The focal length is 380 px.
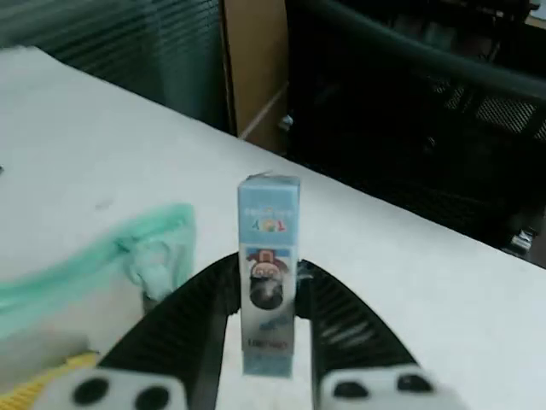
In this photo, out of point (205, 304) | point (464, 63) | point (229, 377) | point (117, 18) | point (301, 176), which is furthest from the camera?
point (117, 18)

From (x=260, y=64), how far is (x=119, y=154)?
35.06 inches

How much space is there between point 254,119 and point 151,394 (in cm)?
134.1

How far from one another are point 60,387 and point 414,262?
433 mm

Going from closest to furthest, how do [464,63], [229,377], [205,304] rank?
[205,304]
[229,377]
[464,63]

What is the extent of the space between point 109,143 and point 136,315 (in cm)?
26.9

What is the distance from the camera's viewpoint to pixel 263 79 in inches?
53.24

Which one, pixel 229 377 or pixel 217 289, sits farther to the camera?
pixel 229 377

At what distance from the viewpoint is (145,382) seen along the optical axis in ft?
0.250

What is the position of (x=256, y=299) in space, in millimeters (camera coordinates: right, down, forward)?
(-8, 31, 125)

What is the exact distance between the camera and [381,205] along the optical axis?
20.31 inches

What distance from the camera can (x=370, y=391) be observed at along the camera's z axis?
7.6 centimetres

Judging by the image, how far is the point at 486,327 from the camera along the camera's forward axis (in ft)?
1.329

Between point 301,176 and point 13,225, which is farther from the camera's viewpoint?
point 301,176

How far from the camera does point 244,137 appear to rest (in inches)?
52.53

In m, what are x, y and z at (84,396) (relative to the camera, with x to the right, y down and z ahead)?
(-0.036, 0.035, 0.070)

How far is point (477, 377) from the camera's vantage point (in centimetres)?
36.7

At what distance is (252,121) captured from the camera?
135.8 centimetres

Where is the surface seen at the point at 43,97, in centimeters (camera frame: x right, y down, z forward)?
(-36.0, -16.2, 58.3)

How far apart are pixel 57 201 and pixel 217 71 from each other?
3.107 ft

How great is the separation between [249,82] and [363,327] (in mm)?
1245

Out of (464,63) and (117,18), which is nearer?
(464,63)

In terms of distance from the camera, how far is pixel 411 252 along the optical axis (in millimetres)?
465
